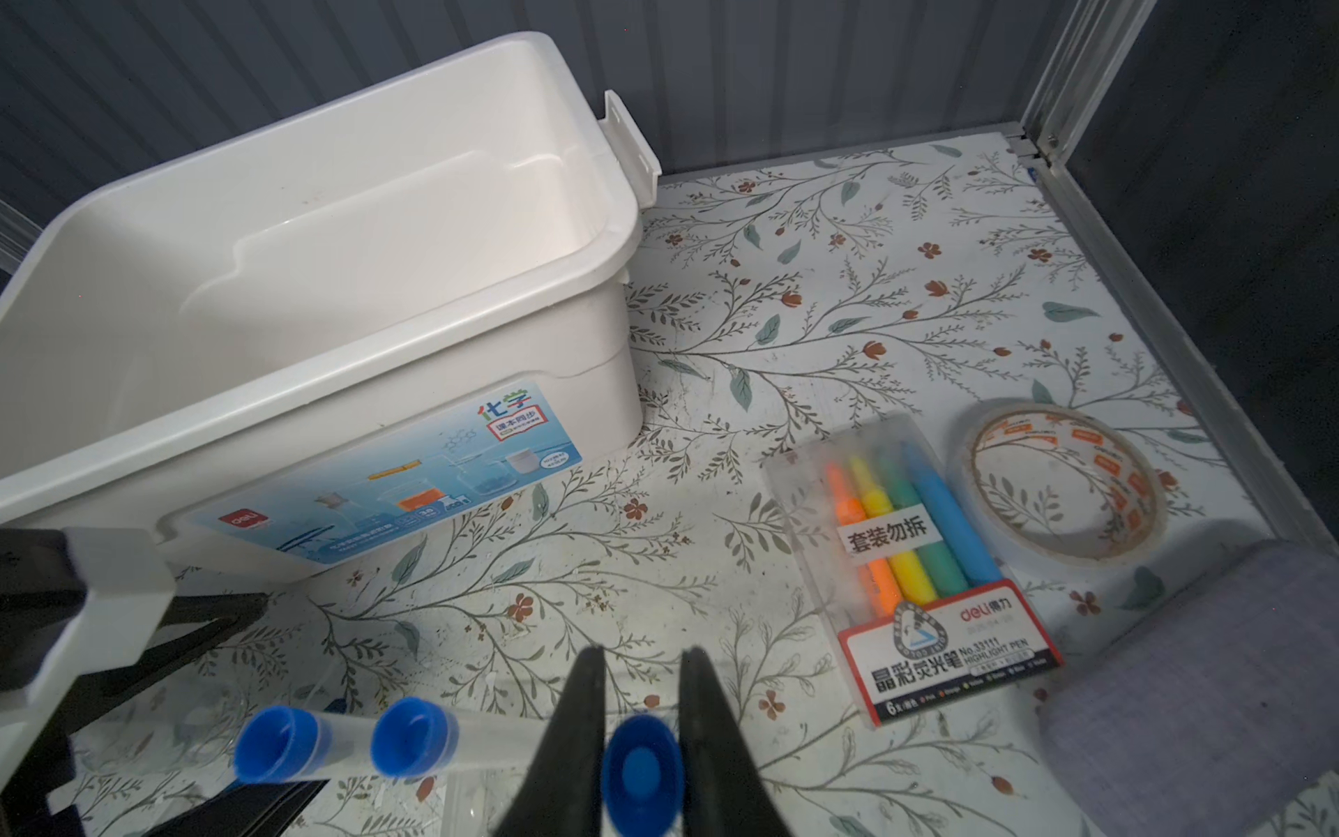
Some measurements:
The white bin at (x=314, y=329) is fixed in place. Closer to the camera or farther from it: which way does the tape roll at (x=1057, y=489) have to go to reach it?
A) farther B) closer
A
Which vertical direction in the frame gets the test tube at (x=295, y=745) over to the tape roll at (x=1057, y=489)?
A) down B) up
B
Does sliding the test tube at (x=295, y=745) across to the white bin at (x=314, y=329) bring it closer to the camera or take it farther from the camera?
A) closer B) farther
B
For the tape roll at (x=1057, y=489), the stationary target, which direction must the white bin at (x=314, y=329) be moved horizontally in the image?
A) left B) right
B
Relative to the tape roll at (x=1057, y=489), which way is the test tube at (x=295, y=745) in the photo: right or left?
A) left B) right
A
